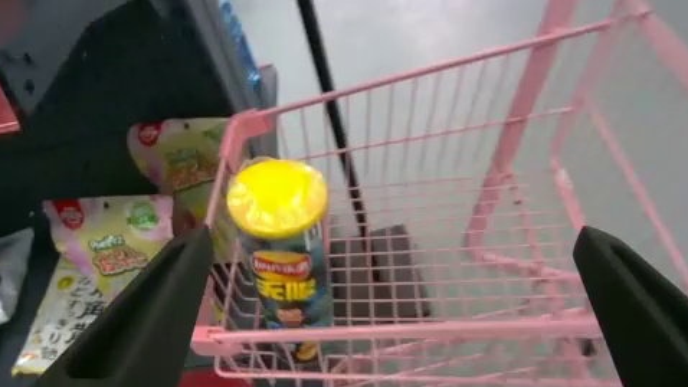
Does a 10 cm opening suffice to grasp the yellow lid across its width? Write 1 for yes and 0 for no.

1

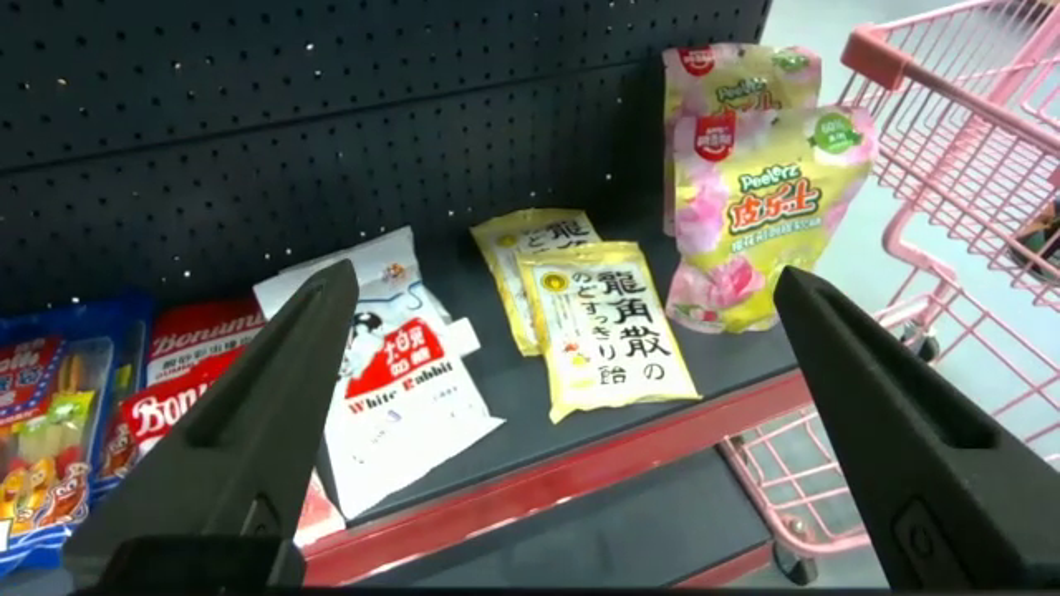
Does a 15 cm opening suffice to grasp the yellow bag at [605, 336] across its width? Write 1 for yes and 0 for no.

1

